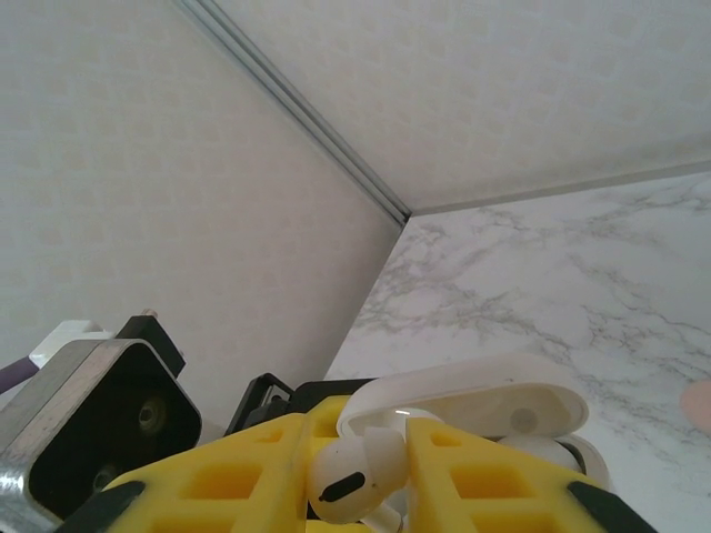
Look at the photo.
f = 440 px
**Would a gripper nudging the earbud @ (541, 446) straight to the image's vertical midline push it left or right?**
left

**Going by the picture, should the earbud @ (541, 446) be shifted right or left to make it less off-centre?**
left

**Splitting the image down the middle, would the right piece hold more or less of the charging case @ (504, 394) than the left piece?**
more

